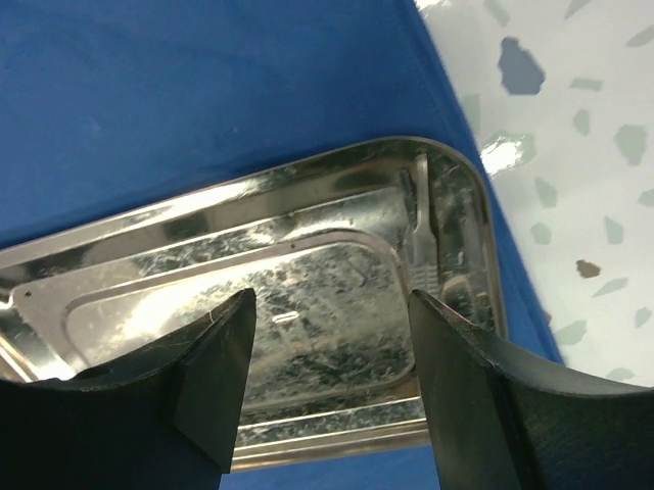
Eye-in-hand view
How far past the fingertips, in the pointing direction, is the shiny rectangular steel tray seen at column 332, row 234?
1.1 inches
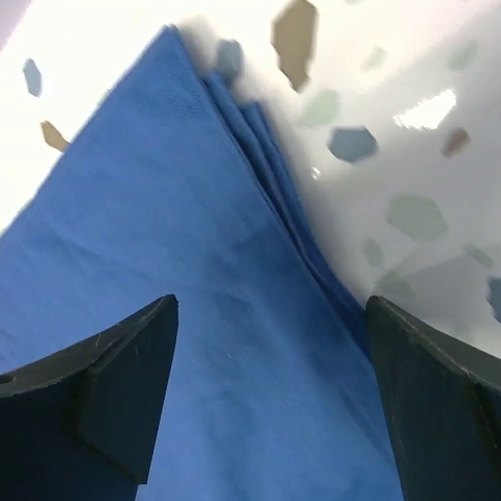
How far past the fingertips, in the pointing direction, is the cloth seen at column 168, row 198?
1.7 inches
